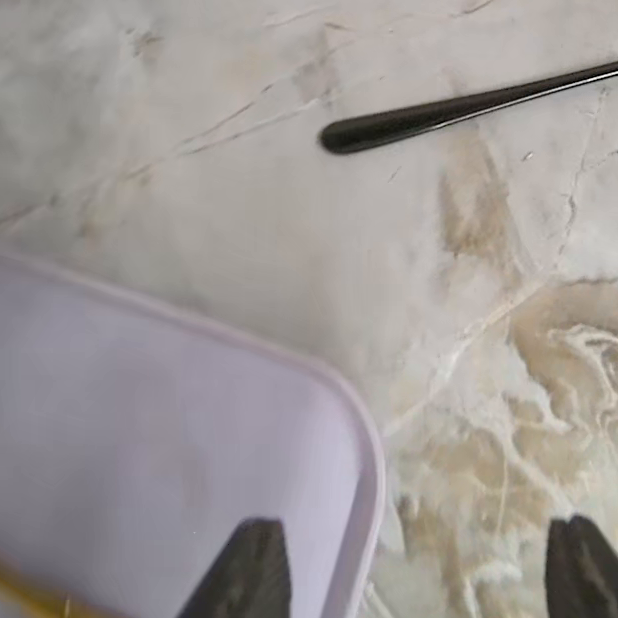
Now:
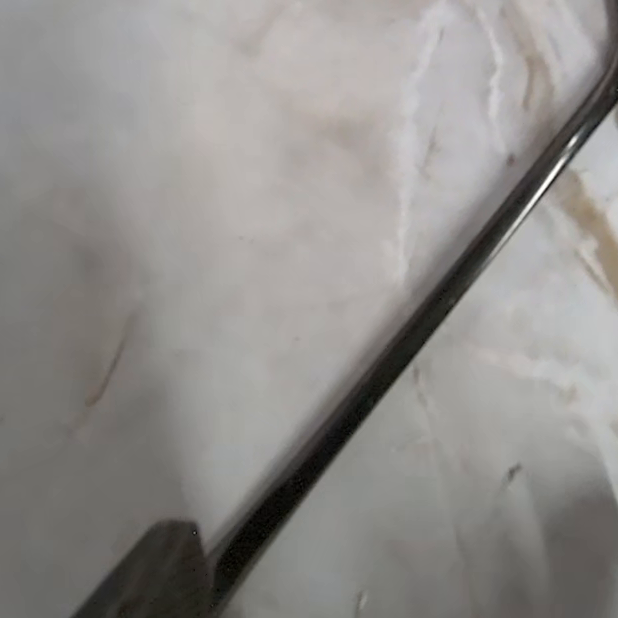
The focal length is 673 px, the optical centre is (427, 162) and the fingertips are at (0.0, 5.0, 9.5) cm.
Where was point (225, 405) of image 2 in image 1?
[517, 49]
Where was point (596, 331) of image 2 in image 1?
out of view
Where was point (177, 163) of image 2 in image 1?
out of view
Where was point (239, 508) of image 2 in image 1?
[497, 86]
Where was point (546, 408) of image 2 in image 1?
out of view
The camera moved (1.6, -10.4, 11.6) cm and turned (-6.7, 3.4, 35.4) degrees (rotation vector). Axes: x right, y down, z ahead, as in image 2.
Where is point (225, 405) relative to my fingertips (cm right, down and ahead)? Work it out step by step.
Same point in image 1: (517, 49)
Lens distortion: small
Without the rotation = (517, 49) rotated by (6.7, -3.4, -35.4) degrees = (373, -49)
Parallax in y = -49 - 405 = -454 px
Pixels from centre = -49 - 162 = -211 px
Depth = (focal length * move down - pixels from centre * move ahead) / parallax = (673 * (-10.4) - (-211) * 11.6) / (-454) = (-6999.2 - (-2447.6)) / (-454) = -4551.6 / (-454) = 10.0 cm
Right of the camera: about -3.0 cm
Down from the camera: about 3.4 cm
From the fingertips = (right, down, depth) - fingertips = (-3.0, 3.4, 10.0) - (0.0, 5.0, 9.5) = (-3.0, -1.6, 0.5) cm
Would closing now pinch that exact spot? maybe
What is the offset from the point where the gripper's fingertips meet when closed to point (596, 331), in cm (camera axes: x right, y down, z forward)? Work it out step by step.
Same point in image 1: out of view, so can't triangulate
Depth: about 10.5 cm
Right of the camera = (x - centre x) * depth / focal length = (596 - 427) * 10.5 / 673 = 2.6 cm
Down from the camera = (y - centre y) * depth / focal length = (331 - 162) * 10.5 / 673 = 2.6 cm
From the fingertips = (right, down, depth) - fingertips = (2.6, 2.6, 10.5) - (0.0, 5.0, 9.5) = (2.6, -2.4, 1.0) cm
Would closing now pinch that exact spot? no
